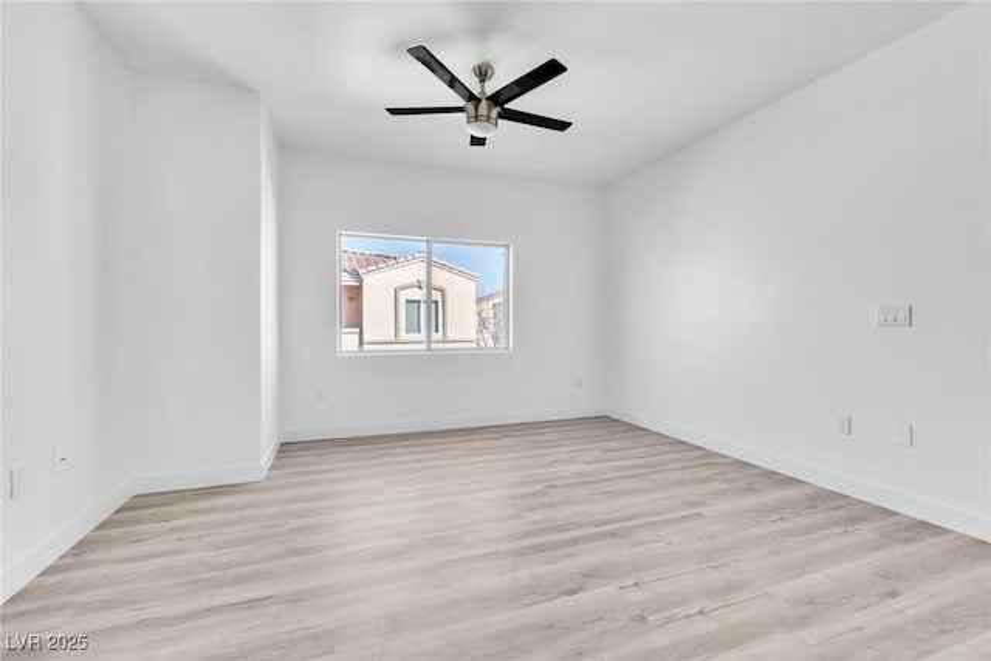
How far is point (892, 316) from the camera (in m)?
2.58
